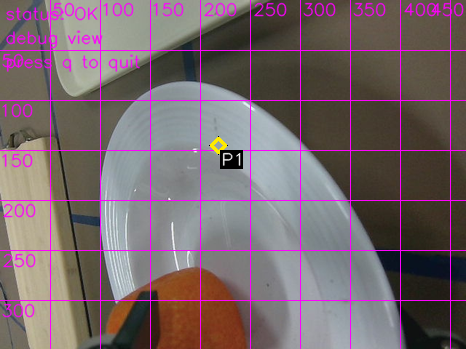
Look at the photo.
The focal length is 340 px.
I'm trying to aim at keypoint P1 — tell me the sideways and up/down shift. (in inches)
I'd say 0.8 in to the left and 2.8 in up.

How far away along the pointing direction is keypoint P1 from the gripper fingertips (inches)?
0.2 in or so.

